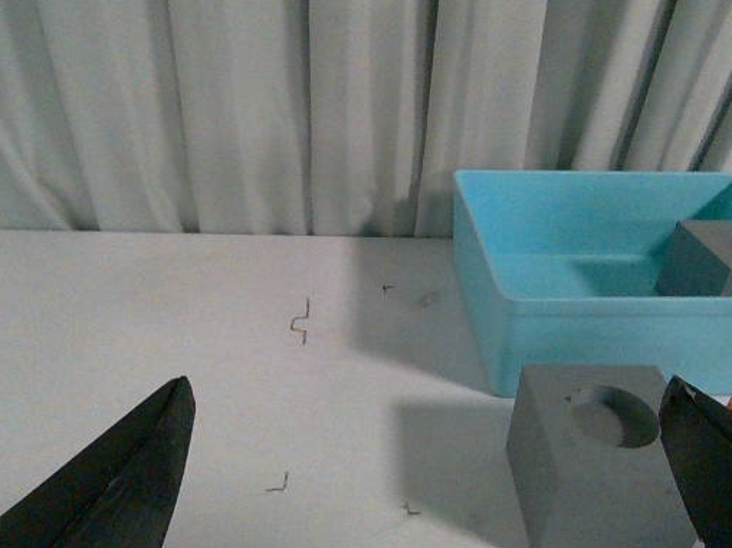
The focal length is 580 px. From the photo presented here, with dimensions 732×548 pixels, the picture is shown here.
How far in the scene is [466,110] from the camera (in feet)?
1.89

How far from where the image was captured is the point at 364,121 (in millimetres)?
594

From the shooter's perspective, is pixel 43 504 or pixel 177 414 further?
pixel 177 414

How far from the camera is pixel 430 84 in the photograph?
0.58 meters

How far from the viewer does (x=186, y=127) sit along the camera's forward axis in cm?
59.6

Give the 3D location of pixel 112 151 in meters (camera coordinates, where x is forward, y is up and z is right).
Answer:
(0.609, 0.131, -0.271)

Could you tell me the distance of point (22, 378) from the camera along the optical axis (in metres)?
0.47

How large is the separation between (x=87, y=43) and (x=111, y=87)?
0.04 metres

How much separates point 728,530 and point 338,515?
0.32m

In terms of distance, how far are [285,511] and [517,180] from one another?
40.2 cm

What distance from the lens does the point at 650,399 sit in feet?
1.15

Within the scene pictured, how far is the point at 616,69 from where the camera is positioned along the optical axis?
56.6 cm

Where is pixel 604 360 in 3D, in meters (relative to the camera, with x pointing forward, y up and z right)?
(0.437, -0.065, 0.181)

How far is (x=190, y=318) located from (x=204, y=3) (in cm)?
29.3

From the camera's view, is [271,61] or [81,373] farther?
[271,61]

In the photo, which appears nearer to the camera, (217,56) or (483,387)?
(483,387)

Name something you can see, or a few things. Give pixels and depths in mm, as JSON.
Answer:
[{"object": "round-recess cube", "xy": [600, 481], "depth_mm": 301}]

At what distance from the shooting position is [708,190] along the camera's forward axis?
619mm
